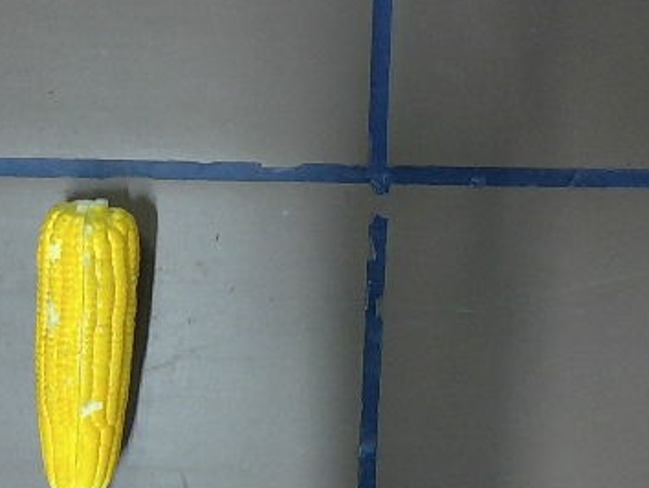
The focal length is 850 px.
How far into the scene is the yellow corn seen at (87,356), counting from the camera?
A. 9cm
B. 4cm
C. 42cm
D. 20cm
C. 42cm
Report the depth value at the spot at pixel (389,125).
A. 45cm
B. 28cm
A. 45cm
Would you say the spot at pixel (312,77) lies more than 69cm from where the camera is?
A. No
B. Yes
A. No
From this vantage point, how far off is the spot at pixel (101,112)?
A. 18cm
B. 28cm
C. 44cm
C. 44cm
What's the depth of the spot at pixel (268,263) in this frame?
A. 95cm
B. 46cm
B. 46cm
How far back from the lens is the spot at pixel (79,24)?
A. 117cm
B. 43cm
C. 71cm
B. 43cm
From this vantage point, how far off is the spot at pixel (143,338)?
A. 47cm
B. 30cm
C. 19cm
A. 47cm
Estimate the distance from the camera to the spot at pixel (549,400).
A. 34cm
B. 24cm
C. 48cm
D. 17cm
C. 48cm
